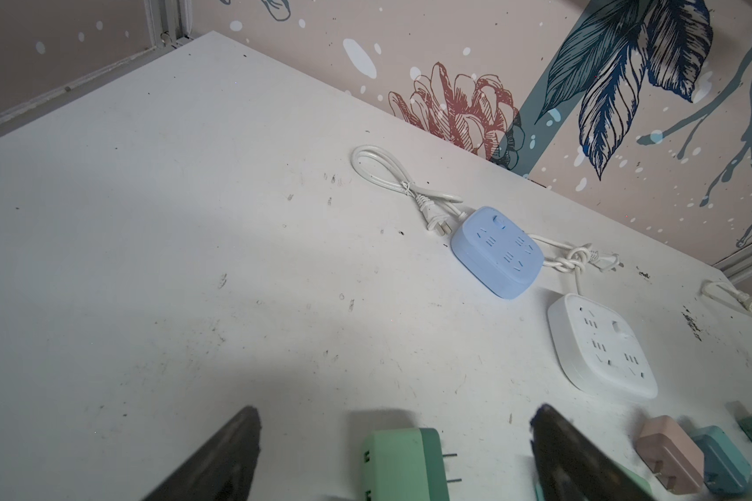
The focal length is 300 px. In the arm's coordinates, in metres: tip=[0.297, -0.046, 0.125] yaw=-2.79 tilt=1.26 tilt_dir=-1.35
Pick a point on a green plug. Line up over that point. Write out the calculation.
Green plug: pixel (403, 474)
Going straight down, the gripper lands at: (315, 481)
Gap right in the image ≈ 0.044 m
Gap up in the image ≈ 0.001 m
Image right, in the arm's axes = (cos(yaw), sin(yaw)) = (cos(-2.79), sin(-2.79)) = (-0.939, -0.344)
Image up, in the arm's axes = (-sin(yaw), cos(yaw)) = (0.344, -0.939)
Move = gap right × image right + gap up × image up = 0.044 × (-0.939, -0.344) + 0.001 × (0.344, -0.939) = (-0.041, -0.016) m
New position = tip + move = (0.297, -0.046) + (-0.041, -0.016) = (0.256, -0.062) m
Length of the move = √((-0.041)² + (-0.016)²) = 0.044 m
Lined up to begin with (within 0.02 m)? 0.044 ≥ 0.02, so no
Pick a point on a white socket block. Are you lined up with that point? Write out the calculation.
White socket block: pixel (602, 358)
Going straight down, the gripper lands at: (315, 481)
Gap right in the image ≈ 0.254 m
Gap up in the image ≈ 0.097 m
Image right, in the arm's axes = (cos(yaw), sin(yaw)) = (cos(-2.79), sin(-2.79)) = (-0.939, -0.344)
Image up, in the arm's axes = (-sin(yaw), cos(yaw)) = (0.344, -0.939)
Move = gap right × image right + gap up × image up = 0.254 × (-0.939, -0.344) + 0.097 × (0.344, -0.939) = (-0.205, -0.178) m
New position = tip + move = (0.297, -0.046) + (-0.205, -0.178) = (0.092, -0.224) m
Length of the move = √((-0.205)² + (-0.178)²) = 0.271 m
Lined up (within 0.02 m)? 0.271 ≥ 0.02, so no
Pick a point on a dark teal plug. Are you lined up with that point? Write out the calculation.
Dark teal plug: pixel (727, 469)
Going straight down, the gripper lands at: (315, 481)
Gap right in the image ≈ 0.367 m
Gap up in the image ≈ 0.020 m
Image right, in the arm's axes = (cos(yaw), sin(yaw)) = (cos(-2.79), sin(-2.79)) = (-0.939, -0.344)
Image up, in the arm's axes = (-sin(yaw), cos(yaw)) = (0.344, -0.939)
Move = gap right × image right + gap up × image up = 0.367 × (-0.939, -0.344) + 0.020 × (0.344, -0.939) = (-0.338, -0.145) m
New position = tip + move = (0.297, -0.046) + (-0.338, -0.145) = (-0.041, -0.191) m
Length of the move = √((-0.338)² + (-0.145)²) = 0.368 m
Lined up (within 0.02 m)? 0.368 ≥ 0.02, so no
